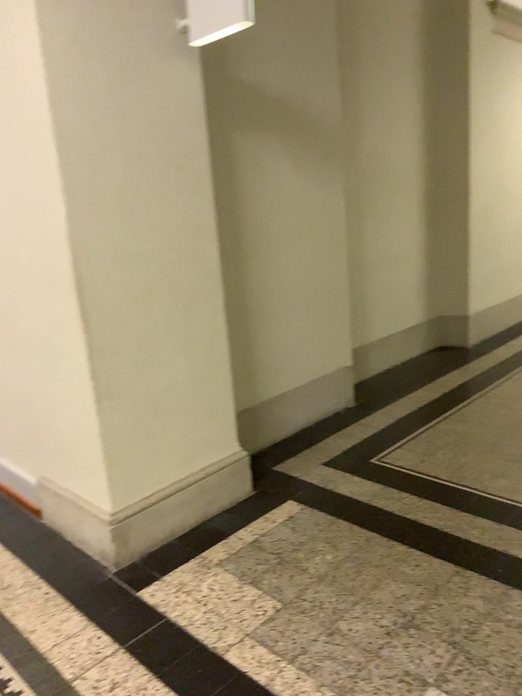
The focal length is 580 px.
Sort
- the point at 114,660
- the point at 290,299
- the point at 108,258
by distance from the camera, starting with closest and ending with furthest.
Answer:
the point at 114,660, the point at 108,258, the point at 290,299

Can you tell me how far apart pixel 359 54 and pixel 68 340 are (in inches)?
128

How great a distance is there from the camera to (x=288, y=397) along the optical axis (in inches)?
148

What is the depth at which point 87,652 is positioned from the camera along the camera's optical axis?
80.1 inches

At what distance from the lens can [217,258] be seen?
2.93 m

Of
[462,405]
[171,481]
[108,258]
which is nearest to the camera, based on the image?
[108,258]

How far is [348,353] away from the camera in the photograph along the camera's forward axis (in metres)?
4.27

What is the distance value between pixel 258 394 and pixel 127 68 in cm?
196

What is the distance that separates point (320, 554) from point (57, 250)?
1678mm

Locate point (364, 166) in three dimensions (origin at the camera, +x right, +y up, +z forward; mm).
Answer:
(801, 1411, 4535)

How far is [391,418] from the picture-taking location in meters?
3.91

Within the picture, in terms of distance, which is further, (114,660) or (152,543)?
(152,543)

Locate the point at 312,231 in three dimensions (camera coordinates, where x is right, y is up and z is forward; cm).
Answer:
(33, 75, 376)

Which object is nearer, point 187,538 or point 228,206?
point 187,538

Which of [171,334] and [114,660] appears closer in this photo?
[114,660]

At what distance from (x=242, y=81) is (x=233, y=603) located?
2637 millimetres

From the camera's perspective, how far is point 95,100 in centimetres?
225

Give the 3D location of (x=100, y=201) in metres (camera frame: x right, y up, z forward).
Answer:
(-0.65, 0.58, 2.31)

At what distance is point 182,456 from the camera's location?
2.78 m

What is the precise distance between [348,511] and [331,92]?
2.62 meters

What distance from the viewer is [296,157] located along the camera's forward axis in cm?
358

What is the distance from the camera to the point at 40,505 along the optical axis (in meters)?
3.03

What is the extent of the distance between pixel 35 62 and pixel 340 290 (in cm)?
242
